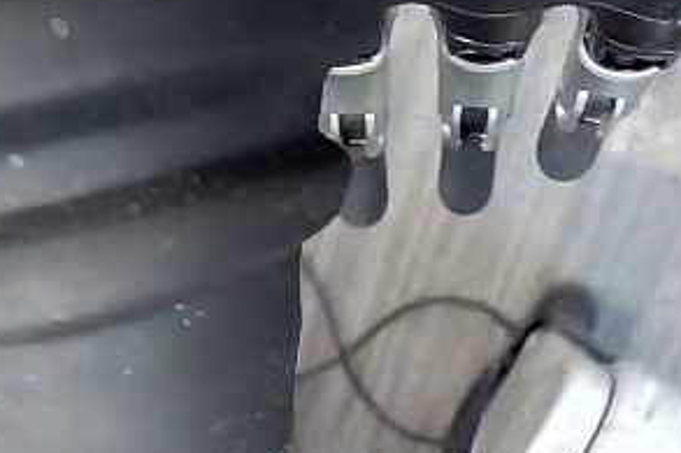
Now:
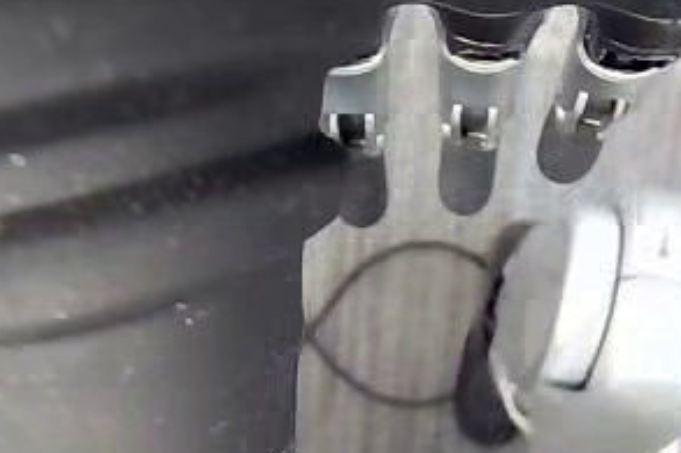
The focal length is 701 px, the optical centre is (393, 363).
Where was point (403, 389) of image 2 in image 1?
[413, 423]
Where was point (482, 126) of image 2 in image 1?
on the gripper
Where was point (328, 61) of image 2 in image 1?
on the gripper
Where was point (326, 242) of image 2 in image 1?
[376, 277]
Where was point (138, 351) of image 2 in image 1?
on the gripper
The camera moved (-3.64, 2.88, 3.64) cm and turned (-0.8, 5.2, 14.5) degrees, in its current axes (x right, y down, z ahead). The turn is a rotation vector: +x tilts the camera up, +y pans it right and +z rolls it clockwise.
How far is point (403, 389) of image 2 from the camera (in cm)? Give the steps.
Same point in image 1: (413, 423)
Lens distortion: small
With the camera's turn undone = (413, 423) rotated by (0.8, -5.2, -14.5) degrees = (363, 414)
Parallax in x = 363 - 403 = -40 px
Pixels from centre = 363 - 393 = -30 px
Depth = (focal length * move right - pixels from centre * move ahead) / parallax = (701 * (-3.64) - (-30) * 3.64) / (-40) = (-2551.64 - (-109.2)) / (-40) = -2442.44 / (-40) = 61.1 cm
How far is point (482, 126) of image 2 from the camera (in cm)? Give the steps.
Same point in image 1: it moves with the camera, so can't triangulate
Estimated depth ≈ 18.4 cm
